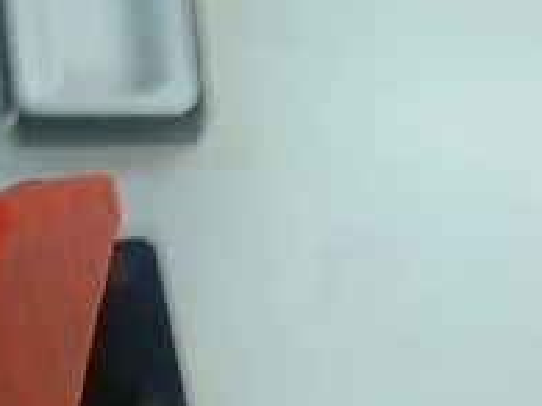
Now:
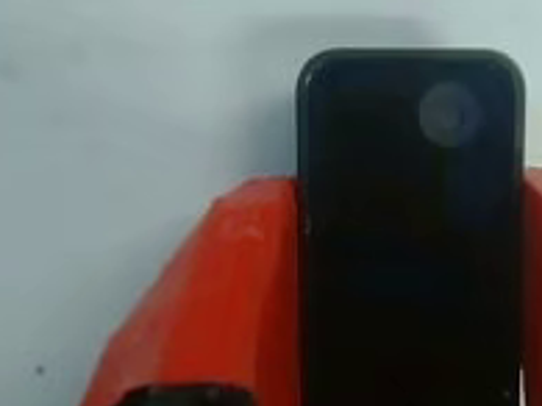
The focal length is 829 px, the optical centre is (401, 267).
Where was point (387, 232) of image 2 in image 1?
[133, 327]
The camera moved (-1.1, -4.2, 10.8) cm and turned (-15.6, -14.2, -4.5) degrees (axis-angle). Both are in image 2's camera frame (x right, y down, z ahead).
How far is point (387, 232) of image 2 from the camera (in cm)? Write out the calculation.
Match in image 1: (133, 327)
Lens distortion: small
Without the rotation = (133, 327) rotated by (15.6, 14.2, 4.5) degrees = (350, 88)
Parallax in y = 88 - 232 = -144 px
Pixels from centre = 88 - 267 = -179 px
Depth = (focal length × move down - pixels from centre × move ahead) / parallax = (829 × (-4.2) - (-179) × 10.8) / (-144) = (-3481.8 - (-1933.2)) / (-144) = -1548.6 / (-144) = 10.8 cm
